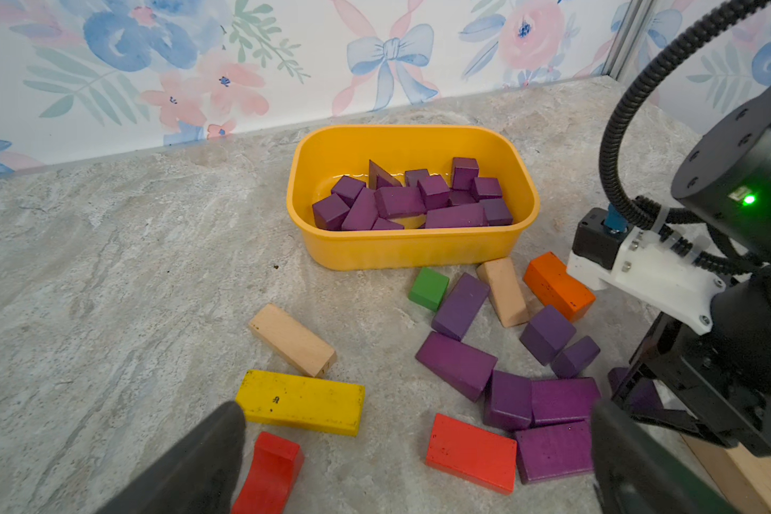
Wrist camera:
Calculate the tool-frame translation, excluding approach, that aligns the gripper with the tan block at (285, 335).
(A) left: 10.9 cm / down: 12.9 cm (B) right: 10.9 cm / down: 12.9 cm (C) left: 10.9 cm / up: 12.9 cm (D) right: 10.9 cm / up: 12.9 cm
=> A
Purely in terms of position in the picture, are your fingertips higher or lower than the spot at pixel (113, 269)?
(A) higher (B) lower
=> B
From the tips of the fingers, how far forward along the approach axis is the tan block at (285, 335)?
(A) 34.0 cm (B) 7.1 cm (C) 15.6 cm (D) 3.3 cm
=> C
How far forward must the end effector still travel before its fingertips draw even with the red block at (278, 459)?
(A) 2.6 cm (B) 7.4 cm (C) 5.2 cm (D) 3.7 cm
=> B
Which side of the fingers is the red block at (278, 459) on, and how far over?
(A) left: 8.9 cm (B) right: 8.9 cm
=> A
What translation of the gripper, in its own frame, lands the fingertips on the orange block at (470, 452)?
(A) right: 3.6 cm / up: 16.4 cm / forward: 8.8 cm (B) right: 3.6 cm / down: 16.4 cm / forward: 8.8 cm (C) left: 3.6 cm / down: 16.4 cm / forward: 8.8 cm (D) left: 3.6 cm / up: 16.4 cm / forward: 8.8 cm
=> B
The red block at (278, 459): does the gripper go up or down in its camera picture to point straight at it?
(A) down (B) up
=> A
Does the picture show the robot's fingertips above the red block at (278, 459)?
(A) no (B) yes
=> B
